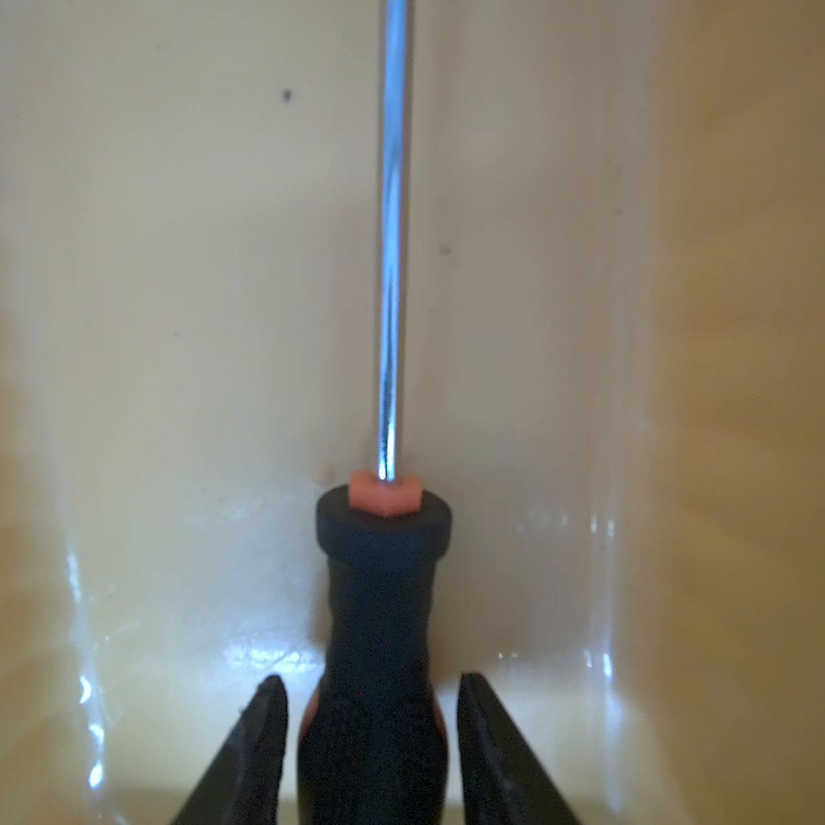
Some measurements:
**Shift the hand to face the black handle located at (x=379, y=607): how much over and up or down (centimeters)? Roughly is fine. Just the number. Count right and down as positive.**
(0, -2)

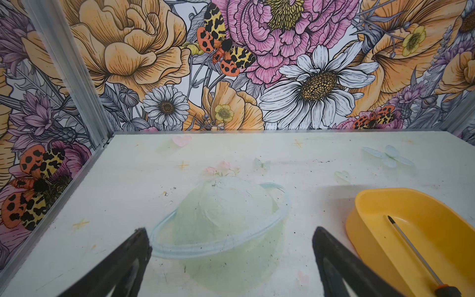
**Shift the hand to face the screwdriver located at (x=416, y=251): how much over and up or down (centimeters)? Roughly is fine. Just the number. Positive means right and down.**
(30, 19)

